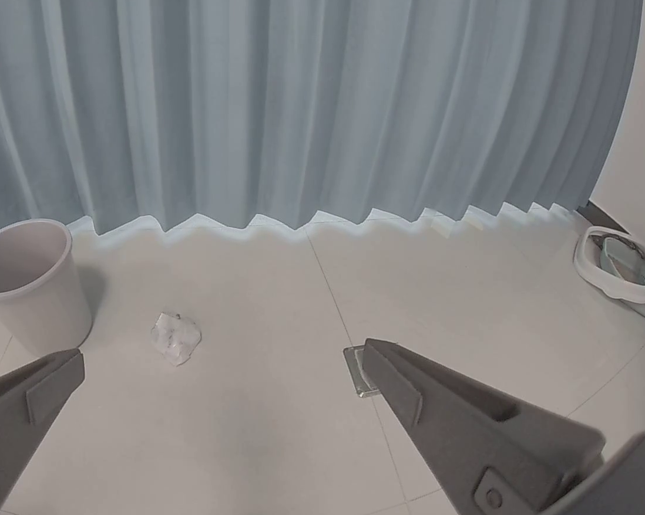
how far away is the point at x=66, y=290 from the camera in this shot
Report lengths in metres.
0.430 m.

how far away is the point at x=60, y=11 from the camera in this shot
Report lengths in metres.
0.330 m.

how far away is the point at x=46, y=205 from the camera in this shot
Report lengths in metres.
0.629 m.

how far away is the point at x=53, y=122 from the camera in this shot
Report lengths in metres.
0.539 m.

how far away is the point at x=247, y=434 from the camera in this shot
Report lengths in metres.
0.511 m.

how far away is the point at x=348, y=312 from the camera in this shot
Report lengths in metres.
0.770 m.

